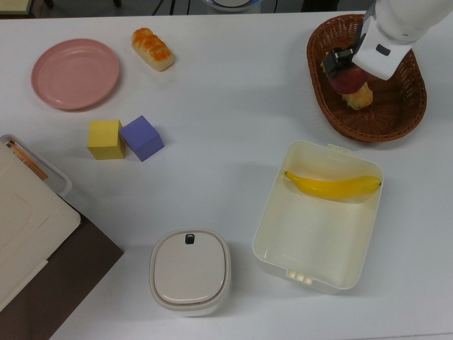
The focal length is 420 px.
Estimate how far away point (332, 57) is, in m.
0.731
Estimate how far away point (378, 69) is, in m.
0.625
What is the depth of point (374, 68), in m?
0.625
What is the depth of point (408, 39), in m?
0.608
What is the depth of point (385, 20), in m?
0.595
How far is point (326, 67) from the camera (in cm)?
77.0
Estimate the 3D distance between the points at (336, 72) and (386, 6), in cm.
21.8
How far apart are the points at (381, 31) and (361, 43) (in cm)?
3.1
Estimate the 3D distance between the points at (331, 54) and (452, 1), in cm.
24.3
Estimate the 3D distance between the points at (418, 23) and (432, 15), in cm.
2.4
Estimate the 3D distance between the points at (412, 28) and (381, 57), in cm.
6.3
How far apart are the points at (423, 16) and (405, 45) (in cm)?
8.4
